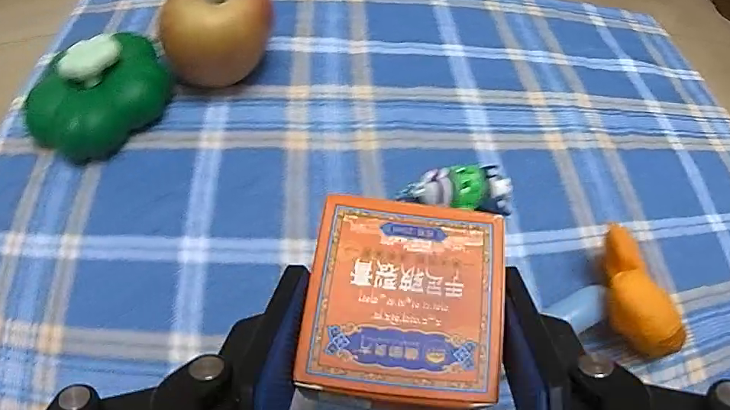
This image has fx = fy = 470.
<question>From the camera's point of view, is the blue plaid tablecloth at x=337, y=126 or the small green-and-white wrapper at x=462, y=187 farther away?
A. the blue plaid tablecloth
B. the small green-and-white wrapper</question>
<answer>A</answer>
<question>Hey, how wide's the orange cardboard box at x=402, y=293?
A. 4 cm
B. 8 cm</question>
<answer>A</answer>
<question>Report the depth value at the green pumpkin-shaped toy at x=101, y=95.
A. 32 cm
B. 48 cm
C. 21 cm</question>
<answer>C</answer>
<question>Which object lies further away from the lens, the apple at x=218, y=27 or the orange cardboard box at x=402, y=293?
A. the apple
B. the orange cardboard box</question>
<answer>A</answer>
